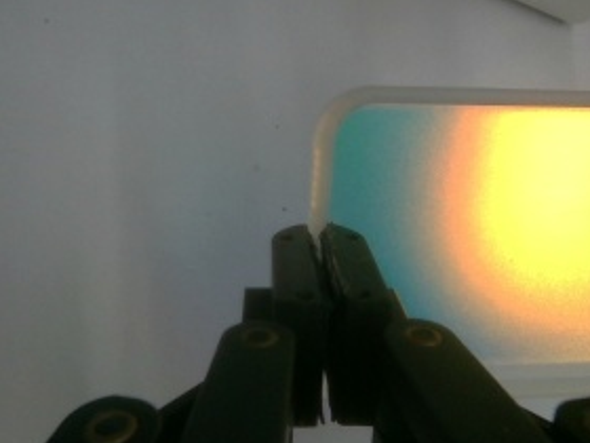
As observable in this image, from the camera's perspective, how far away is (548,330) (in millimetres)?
103

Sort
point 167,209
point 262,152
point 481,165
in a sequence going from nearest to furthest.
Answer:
point 481,165, point 167,209, point 262,152

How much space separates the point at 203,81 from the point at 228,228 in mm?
59

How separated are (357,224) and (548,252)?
4.2 cm

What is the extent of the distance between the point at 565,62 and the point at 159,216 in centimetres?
30.8

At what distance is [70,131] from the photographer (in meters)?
0.150

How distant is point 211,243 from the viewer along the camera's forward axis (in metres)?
0.169

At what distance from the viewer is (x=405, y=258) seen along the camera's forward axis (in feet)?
0.317

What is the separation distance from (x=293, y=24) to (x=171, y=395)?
0.532 feet

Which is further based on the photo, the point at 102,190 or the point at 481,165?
the point at 102,190

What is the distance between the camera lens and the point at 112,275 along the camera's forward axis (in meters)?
0.149

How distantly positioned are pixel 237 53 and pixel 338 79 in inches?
2.01

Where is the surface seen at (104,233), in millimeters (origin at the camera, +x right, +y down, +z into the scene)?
(-64, 4, 150)

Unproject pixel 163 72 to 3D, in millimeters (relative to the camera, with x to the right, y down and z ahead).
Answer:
(-49, -56, 170)

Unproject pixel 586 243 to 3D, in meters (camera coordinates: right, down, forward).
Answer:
(0.061, 0.005, 0.099)

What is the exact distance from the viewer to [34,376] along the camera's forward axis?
0.133m

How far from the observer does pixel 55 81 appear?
0.490 feet

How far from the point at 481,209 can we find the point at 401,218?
0.016m

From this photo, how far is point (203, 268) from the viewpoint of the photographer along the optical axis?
0.544 ft

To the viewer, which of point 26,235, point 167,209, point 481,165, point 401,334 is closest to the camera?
point 401,334

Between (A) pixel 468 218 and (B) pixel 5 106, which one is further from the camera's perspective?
(B) pixel 5 106

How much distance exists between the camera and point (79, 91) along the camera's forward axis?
153 millimetres

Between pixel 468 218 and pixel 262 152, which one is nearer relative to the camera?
pixel 468 218
